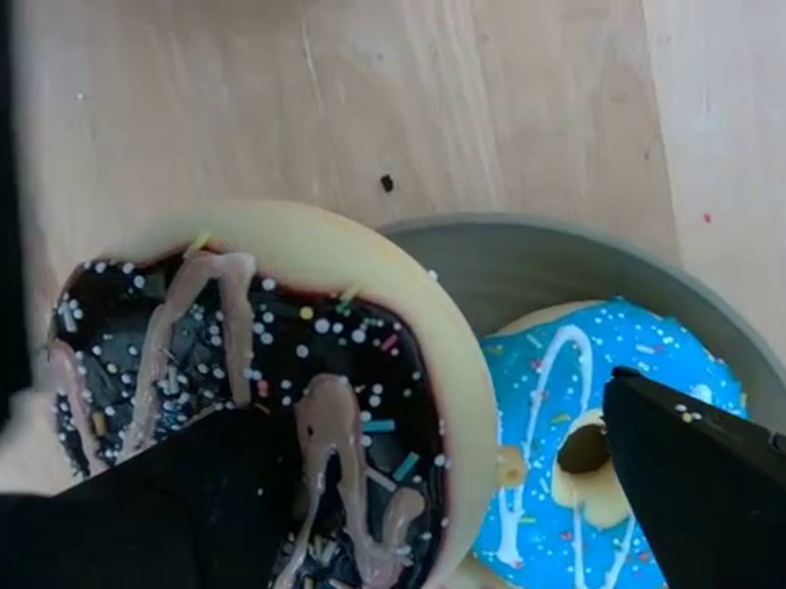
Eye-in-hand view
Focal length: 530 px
Gripper aimed at the blue donut, within 0.4 in? True or false? Answer: False.
In the left-right direction, how far is the grey plate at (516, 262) from the fingers in inches? Tell me briefly. Answer: For the grey plate: 0.8 in to the right.
Please estimate how far the grey plate lies ahead of the gripper tips along its pointing axis. Give it in inches. Tell me briefly. Answer: Approx. 1.7 in.
Looking down the gripper's axis, how far ahead of the tips is the blue donut in inches? Tell me briefly. Answer: 0.6 in.
